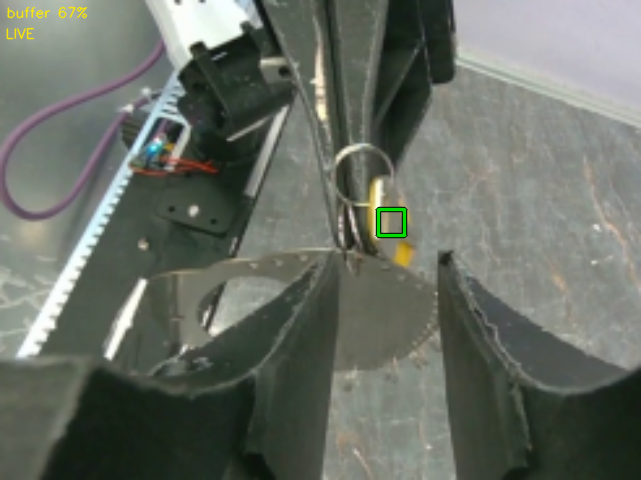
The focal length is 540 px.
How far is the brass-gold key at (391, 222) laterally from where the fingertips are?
right: 1 millimeter
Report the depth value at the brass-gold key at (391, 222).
about 169 millimeters
